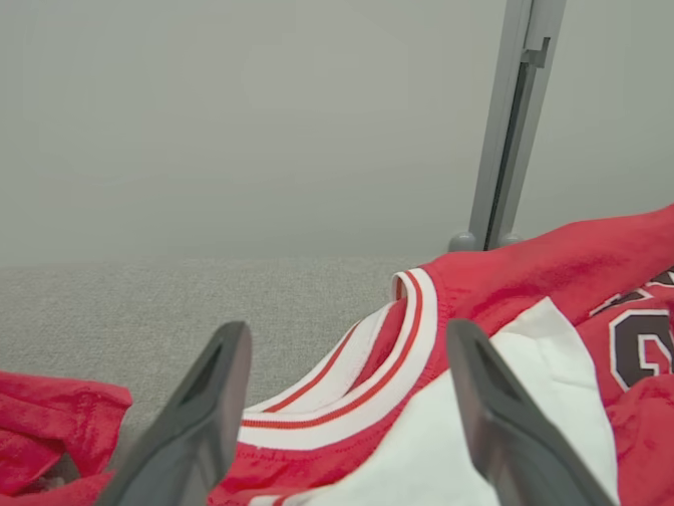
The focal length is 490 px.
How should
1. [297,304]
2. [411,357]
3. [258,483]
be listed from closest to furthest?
[258,483], [411,357], [297,304]

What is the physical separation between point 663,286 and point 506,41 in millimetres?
454

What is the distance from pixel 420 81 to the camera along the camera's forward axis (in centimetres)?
61.6

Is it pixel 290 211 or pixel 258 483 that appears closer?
pixel 258 483

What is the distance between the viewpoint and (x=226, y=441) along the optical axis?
0.275ft

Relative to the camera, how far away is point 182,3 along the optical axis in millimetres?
573

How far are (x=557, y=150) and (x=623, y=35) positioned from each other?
0.149 metres

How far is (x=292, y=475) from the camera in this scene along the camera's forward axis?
173 mm

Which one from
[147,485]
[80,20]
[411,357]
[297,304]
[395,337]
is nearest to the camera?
[147,485]

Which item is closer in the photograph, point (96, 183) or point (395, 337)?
point (395, 337)

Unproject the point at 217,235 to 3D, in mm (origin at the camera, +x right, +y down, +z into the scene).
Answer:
(-167, -23, 701)

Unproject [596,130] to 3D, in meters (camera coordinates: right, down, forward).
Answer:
(0.341, -0.162, 0.644)

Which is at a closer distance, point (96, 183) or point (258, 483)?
point (258, 483)

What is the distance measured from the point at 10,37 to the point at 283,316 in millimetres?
519

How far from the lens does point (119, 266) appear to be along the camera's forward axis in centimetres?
38.3

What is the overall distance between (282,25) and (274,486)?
0.540 m

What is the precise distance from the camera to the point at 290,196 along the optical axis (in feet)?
2.221

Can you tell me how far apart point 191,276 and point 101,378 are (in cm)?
12.2

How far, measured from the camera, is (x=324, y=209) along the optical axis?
68.6 centimetres

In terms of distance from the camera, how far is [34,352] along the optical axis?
0.907ft

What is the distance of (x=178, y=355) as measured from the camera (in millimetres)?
266

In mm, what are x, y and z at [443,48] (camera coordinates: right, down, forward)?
(127, -241, 600)

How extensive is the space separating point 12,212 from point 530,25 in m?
0.703
